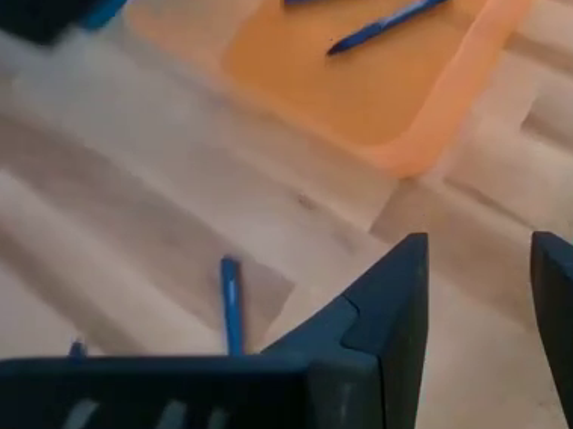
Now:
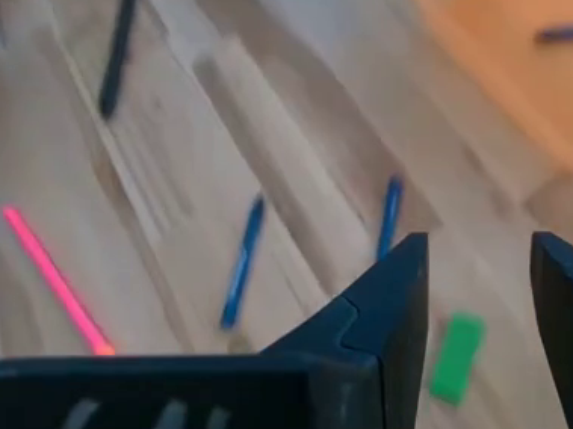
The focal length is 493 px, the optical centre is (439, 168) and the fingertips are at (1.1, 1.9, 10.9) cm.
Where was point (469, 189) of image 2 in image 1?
[312, 237]
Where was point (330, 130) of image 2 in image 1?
[139, 232]
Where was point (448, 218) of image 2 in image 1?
[298, 277]
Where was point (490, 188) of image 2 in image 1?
[333, 226]
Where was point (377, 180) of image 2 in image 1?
[207, 266]
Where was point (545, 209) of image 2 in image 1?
[394, 226]
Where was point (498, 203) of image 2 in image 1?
[345, 239]
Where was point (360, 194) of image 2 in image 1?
[191, 287]
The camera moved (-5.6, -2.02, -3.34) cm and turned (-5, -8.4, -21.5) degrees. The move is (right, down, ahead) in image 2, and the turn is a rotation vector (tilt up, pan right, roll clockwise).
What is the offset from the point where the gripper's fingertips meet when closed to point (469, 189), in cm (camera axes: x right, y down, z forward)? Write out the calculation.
Match in image 1: (312, 237)
Lens distortion: small
With the camera's turn undone = (312, 237) rotated by (5, 8.4, 21.5) degrees = (378, 157)
Parallax in x = 378 - 469 = -91 px
Pixels from centre = 378 - 439 = -61 px
Depth = (focal length * move right - pixels from centre * move ahead) / parallax = (493 * (-5.6) - (-61) * (-3.34)) / (-91) = (-2760.8 - 203.74) / (-91) = -2964.54 / (-91) = 32.6 cm
Right of the camera = (x - centre x) * depth / focal length = (469 - 439) * 32.6 / 493 = 2.0 cm
Down from the camera = (y - centre y) * depth / focal length = (189 - 168) * 32.6 / 493 = 1.4 cm
Offset = (right, down, depth) - fingertips = (2.0, 1.4, 32.6) - (1.1, 1.9, 10.9) = (0.9, -0.5, 21.7) cm
Between the fingers? no
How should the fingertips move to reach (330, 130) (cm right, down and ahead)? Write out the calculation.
Match in image 1: (139, 232)
Lens distortion: small
With the camera's turn undone = (139, 232) rotated by (5, 8.4, 21.5) degrees = (234, 93)
Parallax in x = 234 - 330 = -96 px
Pixels from centre = 234 - 439 = -205 px
Depth = (focal length * move right - pixels from centre * move ahead) / parallax = (493 * (-5.6) - (-205) * (-3.34)) / (-96) = (-2760.8 - 684.7) / (-96) = -3445.5 / (-96) = 35.9 cm
Right of the camera = (x - centre x) * depth / focal length = (330 - 439) * 35.9 / 493 = -7.9 cm
Down from the camera = (y - centre y) * depth / focal length = (130 - 168) * 35.9 / 493 = -2.8 cm
Offset = (right, down, depth) - fingertips = (-7.9, -2.8, 35.9) - (1.1, 1.9, 10.9) = (-9.0, -4.7, 25.0) cm
Between the fingers? no
